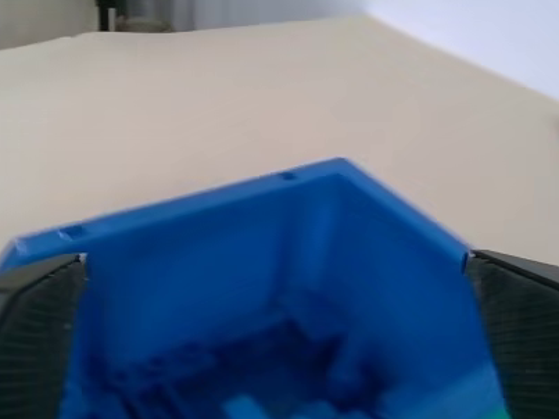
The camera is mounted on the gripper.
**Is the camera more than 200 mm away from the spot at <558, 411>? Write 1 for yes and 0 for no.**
0

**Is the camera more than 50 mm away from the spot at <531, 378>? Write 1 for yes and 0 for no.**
1

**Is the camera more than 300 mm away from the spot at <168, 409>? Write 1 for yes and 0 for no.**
0

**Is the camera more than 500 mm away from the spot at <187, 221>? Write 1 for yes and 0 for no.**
0

